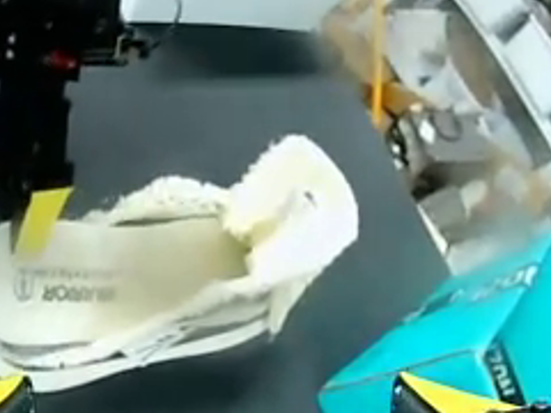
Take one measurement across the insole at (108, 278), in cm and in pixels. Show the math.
True size ~ 6.1 cm
Edge pixels: (106, 226), (112, 334)
Size in the image = sqrt((112 - 106)**2 + (334 - 226)**2) = 108 px
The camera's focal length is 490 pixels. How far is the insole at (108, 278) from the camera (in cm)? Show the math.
Distance = focal length * true size / size in the image = 490 * 6.1 / 108 = 27.7 cm
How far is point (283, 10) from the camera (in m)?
0.558
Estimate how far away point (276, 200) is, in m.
0.306
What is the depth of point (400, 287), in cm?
49.4
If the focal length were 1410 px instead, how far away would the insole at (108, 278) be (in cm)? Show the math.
Distance = focal length * true size / size in the image = 1410 * 6.1 / 108 = 79.6 cm
